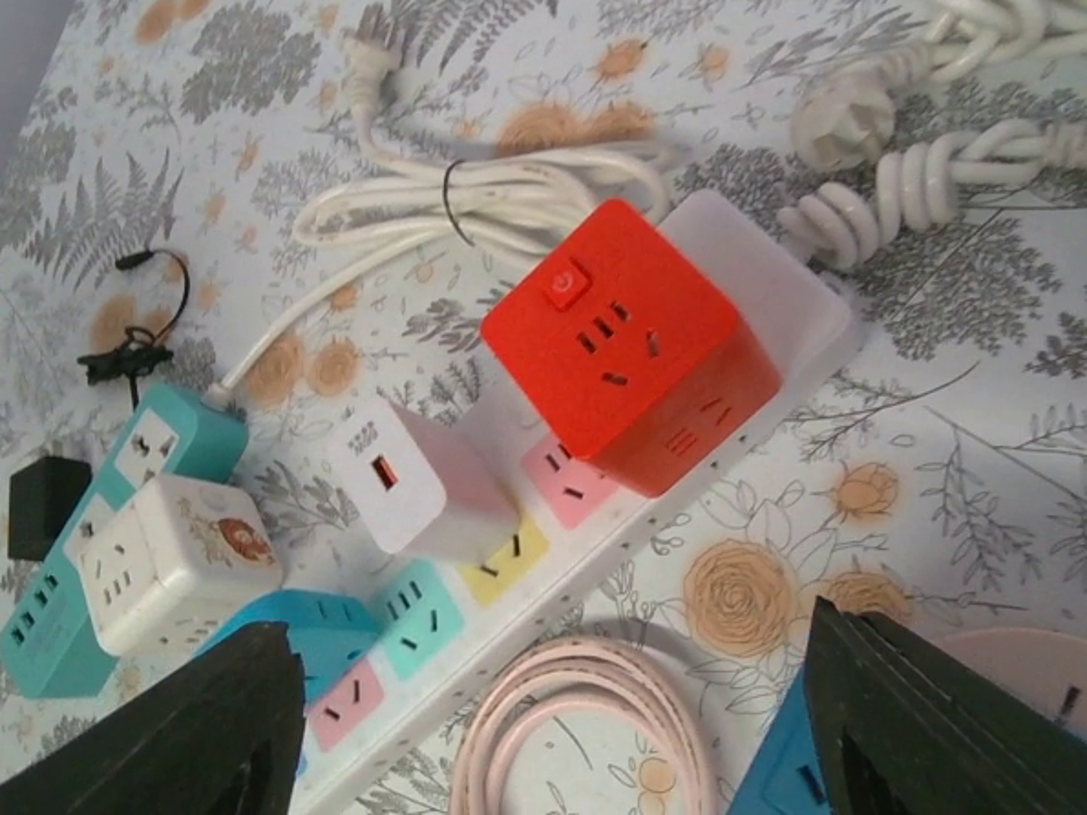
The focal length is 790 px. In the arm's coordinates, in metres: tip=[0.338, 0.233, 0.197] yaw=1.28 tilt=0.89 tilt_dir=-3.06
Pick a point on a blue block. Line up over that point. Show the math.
Blue block: at (331, 627)
Spot straight below the gripper: (812, 677)
Gap right in the picture ≈ -0.143 m
Gap up in the picture ≈ 0.015 m
Picture right, in the arm's axes = (cos(yaw), sin(yaw)) = (cos(1.28), sin(1.28)) = (0.287, 0.958)
Picture up, in the arm's axes = (-sin(yaw), cos(yaw)) = (-0.958, 0.287)
Move = gap right × picture right + gap up × picture up = -0.143 × (0.287, 0.958) + 0.015 × (-0.958, 0.287) = (-0.055, -0.133) m
Target = tip + move = (0.338, 0.233) + (-0.055, -0.133) = (0.283, 0.100) m
Distance to move = √((-0.055)² + (-0.133)²) = 0.144 m
Lined up to begin with (within 0.02 m)? 0.144 ≥ 0.02, so no
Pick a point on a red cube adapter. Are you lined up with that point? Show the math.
Red cube adapter: at (622, 340)
Spot straight below the gripper: (812, 677)
Gap right in the picture ≈ -0.026 m
Gap up in the picture ≈ 0.085 m
Picture right, in the arm's axes = (cos(yaw), sin(yaw)) = (cos(1.28), sin(1.28)) = (0.287, 0.958)
Picture up, in the arm's axes = (-sin(yaw), cos(yaw)) = (-0.958, 0.287)
Move = gap right × picture right + gap up × picture up = -0.026 × (0.287, 0.958) + 0.085 × (-0.958, 0.287) = (-0.089, -0.001) m
Target = tip + move = (0.338, 0.233) + (-0.089, -0.001) = (0.249, 0.232) m
Distance to move = √((-0.089)² + (-0.001)²) = 0.089 m
Lined up (within 0.02 m)? 0.089 ≥ 0.02, so no
